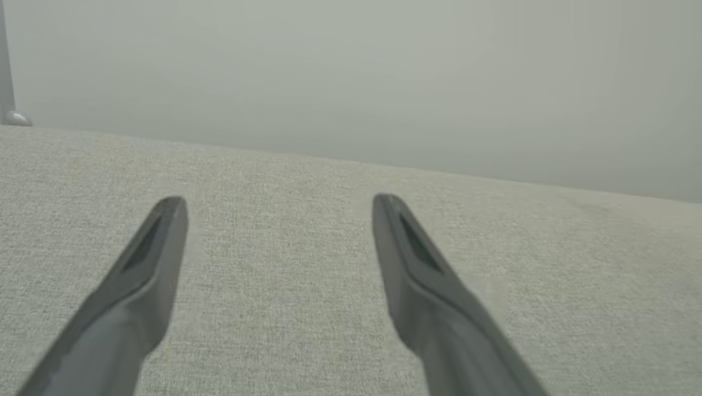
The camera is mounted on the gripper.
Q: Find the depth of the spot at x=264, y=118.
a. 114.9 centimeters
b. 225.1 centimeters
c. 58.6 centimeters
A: c
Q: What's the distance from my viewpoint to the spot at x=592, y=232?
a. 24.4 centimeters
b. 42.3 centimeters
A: b
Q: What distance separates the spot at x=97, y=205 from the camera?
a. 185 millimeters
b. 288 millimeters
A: b
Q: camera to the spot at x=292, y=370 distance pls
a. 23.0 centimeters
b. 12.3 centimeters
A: a
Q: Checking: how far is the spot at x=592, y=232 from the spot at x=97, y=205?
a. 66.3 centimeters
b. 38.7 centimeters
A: b
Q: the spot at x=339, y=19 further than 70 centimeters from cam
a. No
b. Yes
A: a
